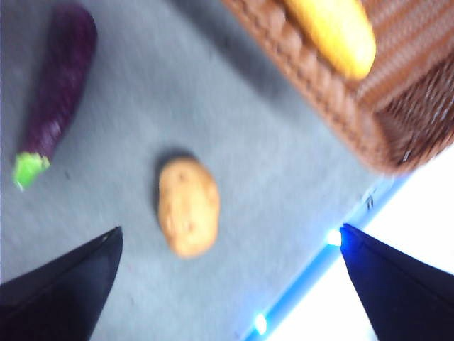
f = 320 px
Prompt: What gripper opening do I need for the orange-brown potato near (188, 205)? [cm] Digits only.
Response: 6

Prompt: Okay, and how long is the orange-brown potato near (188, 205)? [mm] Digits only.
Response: 94

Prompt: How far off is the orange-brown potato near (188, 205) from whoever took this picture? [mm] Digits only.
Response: 290

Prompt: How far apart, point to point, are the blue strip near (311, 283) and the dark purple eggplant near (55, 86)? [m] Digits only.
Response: 0.34

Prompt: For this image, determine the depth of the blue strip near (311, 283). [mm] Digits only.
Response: 383

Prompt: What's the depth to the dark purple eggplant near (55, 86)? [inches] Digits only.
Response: 11

